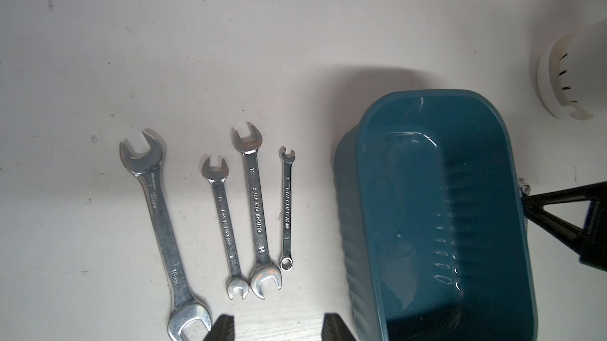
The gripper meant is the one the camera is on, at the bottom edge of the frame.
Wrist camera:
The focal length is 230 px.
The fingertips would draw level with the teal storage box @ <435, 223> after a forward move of 159 mm.
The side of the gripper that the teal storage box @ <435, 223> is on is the right.
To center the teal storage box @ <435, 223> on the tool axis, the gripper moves 177 mm to the right and 60 mm down.
